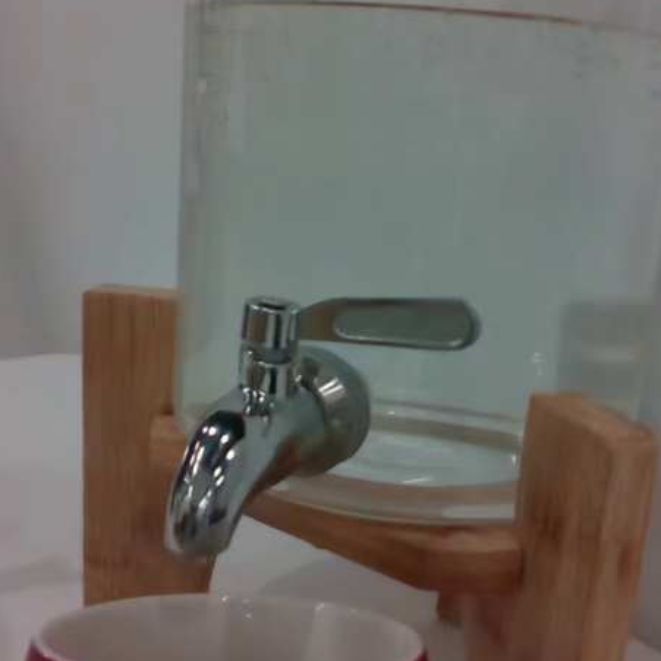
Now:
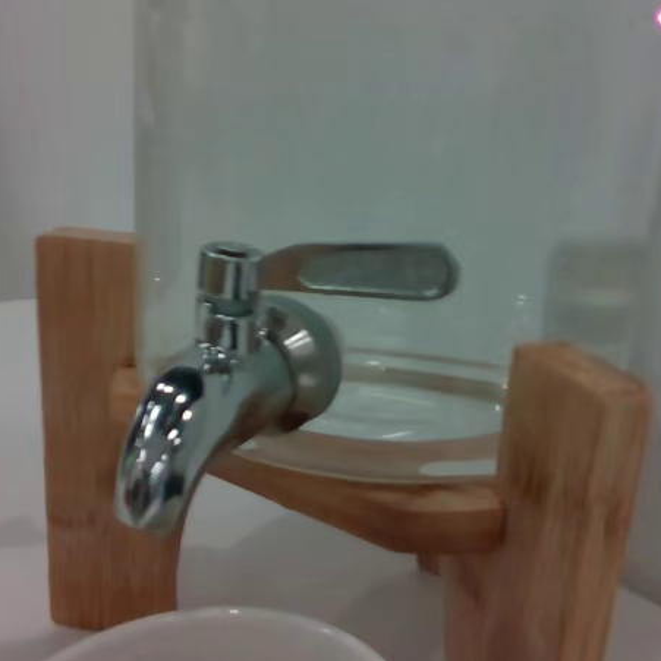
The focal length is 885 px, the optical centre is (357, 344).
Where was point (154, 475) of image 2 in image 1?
[200, 509]
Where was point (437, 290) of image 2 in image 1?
[460, 341]
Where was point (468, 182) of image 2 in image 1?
[488, 244]
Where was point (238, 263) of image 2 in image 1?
[278, 314]
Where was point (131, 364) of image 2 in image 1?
[169, 411]
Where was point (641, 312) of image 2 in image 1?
[652, 369]
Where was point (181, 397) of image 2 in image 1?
[225, 438]
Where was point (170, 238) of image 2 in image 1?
[213, 293]
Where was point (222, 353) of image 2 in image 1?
[262, 397]
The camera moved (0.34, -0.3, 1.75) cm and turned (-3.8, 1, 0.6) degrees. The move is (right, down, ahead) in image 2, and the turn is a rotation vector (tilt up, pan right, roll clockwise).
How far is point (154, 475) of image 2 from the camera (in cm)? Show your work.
Match in image 1: (200, 509)
Lens distortion: small
With the camera's turn undone = (200, 509) rotated by (3.8, -1, -0.6) degrees = (187, 451)
Shift in x = 187 − 154 = 33 px
Pixels from centre = 187 − 357 = -170 px
Depth = (focal length × move right − pixels from centre × move ahead) ÷ shift = (885 × 0.34 − (-170) × 1.75) ÷ 33 = (300.9 − (-297.5)) ÷ 33 = 598.4 ÷ 33 = 18.1 cm
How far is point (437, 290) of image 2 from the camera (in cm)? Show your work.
Match in image 1: (460, 341)
Lens distortion: small
With the camera's turn undone = (460, 341) rotated by (3.8, -1, -0.6) degrees = (444, 281)
Shift in y = 281 − 290 = -9 px, too small to triangulate
Depth ≈ 16.7 cm
